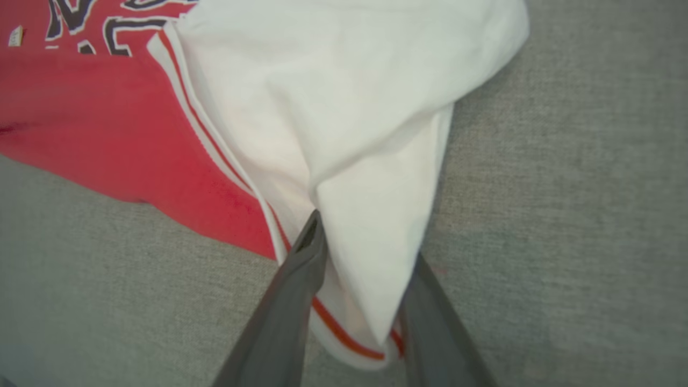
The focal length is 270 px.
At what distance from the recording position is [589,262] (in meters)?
0.08

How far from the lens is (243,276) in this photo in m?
0.12

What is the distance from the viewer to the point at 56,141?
141mm

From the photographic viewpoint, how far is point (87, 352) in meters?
0.13

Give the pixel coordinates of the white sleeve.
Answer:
(349, 134)

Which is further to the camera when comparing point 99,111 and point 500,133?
point 99,111

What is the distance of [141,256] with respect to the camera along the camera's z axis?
0.13 metres

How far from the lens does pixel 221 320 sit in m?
0.11

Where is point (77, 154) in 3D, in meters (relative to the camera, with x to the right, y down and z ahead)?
(-0.143, -0.022, 0.136)

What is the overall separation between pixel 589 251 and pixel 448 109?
0.204ft

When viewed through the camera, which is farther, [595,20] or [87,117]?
[87,117]

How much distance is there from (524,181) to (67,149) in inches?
8.58

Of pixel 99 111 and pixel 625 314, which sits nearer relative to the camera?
pixel 625 314

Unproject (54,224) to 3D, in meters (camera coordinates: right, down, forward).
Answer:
(-0.179, 0.018, 0.155)

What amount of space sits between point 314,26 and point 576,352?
0.475ft

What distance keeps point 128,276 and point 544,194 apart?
0.607 feet

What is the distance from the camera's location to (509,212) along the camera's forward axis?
0.283ft

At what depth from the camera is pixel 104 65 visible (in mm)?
136
